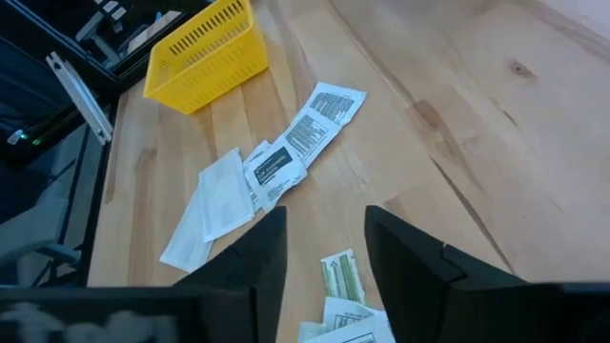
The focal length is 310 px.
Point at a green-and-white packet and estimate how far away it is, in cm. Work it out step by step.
Position in the image: (339, 276)
Edge pixels: (335, 255), (347, 300)
Apparent span = √((347 − 335)² + (300 − 255)²) = 47 px
Real span ≈ 3.0 cm
Depth = focal length × real span / apparent span = 310 × 3.0 / 47 = 19.8 cm
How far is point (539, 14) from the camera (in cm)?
22.9
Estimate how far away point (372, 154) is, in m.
0.240
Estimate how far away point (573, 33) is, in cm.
21.0
